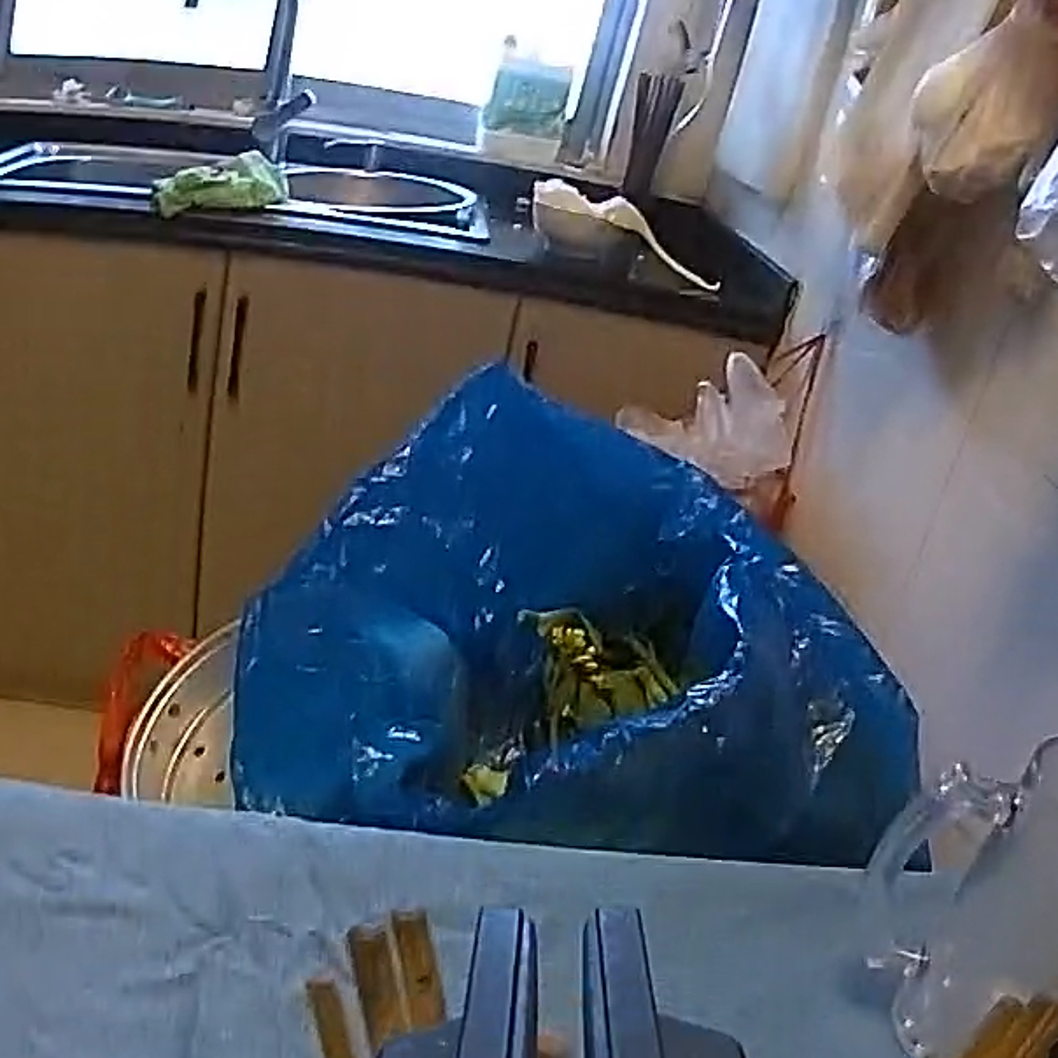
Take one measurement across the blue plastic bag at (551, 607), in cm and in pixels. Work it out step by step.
True size ≈ 40.4 cm
Endpoints: (273, 583), (863, 634)
Apparent size = √((863 − 273)² + (634 − 583)²) = 592 px
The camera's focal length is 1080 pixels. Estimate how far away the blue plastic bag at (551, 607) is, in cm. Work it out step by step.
Distance = focal length × true size ÷ apparent size = 1080 × 40.4 ÷ 592 = 73.7 cm
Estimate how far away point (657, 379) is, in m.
1.349
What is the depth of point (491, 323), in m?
1.290
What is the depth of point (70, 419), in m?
1.286
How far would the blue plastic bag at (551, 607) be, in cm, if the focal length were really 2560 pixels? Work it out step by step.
Distance = focal length × true size ÷ apparent size = 2560 × 40.4 ÷ 592 = 174.7 cm
